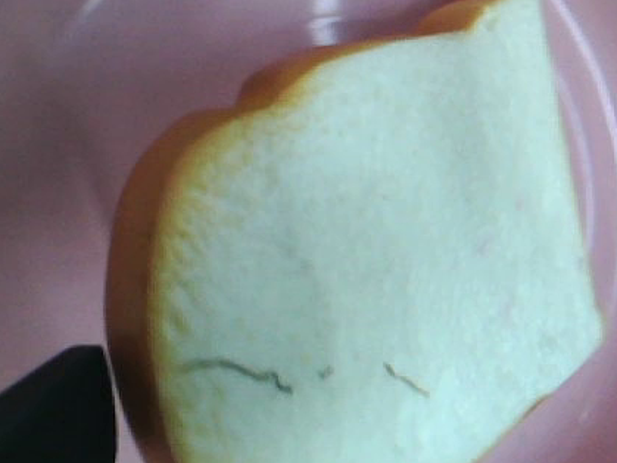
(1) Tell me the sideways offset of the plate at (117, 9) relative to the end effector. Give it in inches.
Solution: It's 2.1 inches left.
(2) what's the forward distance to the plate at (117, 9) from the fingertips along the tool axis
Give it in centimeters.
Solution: Estimated 6.1 centimeters.
